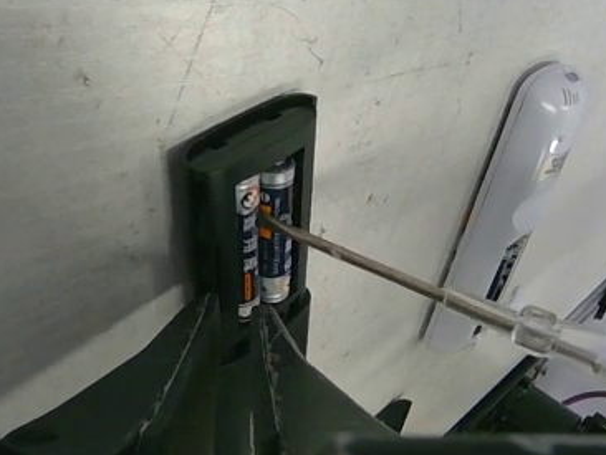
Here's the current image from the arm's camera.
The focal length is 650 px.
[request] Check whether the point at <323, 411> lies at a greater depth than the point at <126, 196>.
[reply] no
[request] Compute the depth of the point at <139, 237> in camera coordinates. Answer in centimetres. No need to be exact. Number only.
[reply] 14
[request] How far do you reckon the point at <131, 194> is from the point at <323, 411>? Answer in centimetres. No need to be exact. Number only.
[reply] 7
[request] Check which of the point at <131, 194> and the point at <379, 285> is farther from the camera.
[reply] point at <379, 285>
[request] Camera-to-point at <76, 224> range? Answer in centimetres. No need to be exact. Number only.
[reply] 12
